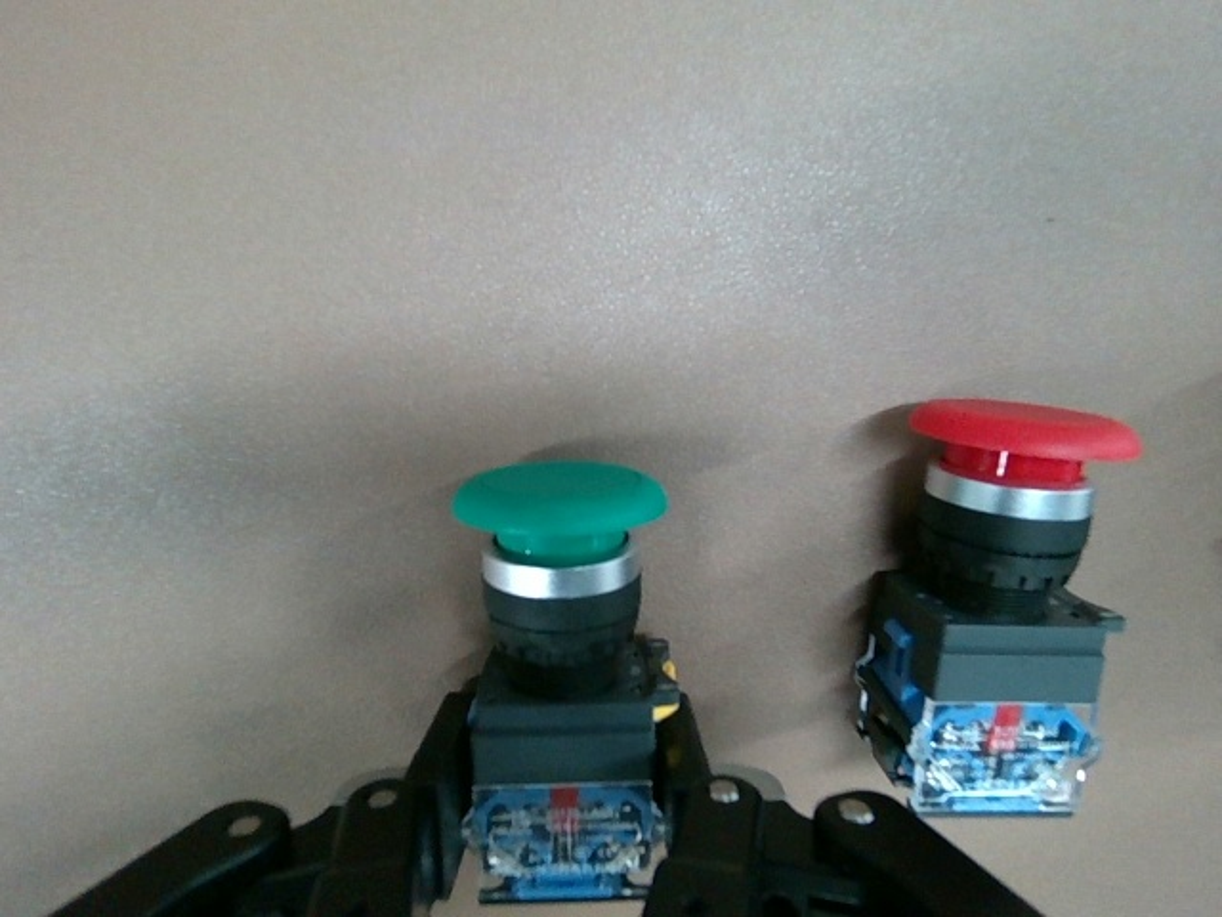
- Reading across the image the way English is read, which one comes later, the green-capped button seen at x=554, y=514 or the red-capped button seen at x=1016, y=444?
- the red-capped button
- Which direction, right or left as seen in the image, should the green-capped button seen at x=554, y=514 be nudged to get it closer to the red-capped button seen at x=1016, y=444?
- right
